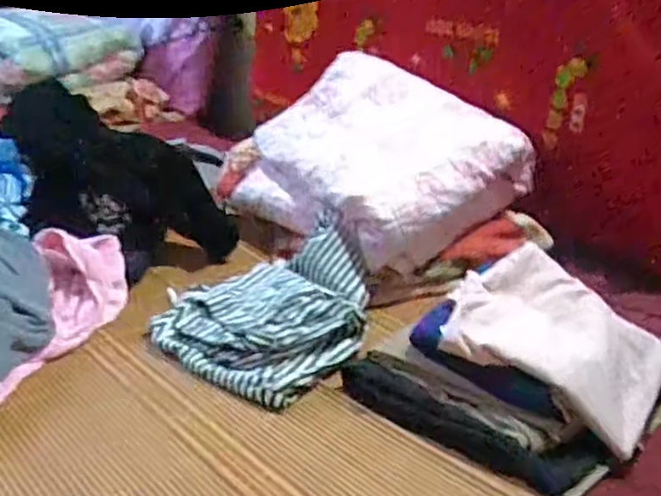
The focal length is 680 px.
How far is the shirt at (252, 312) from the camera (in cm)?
90.3
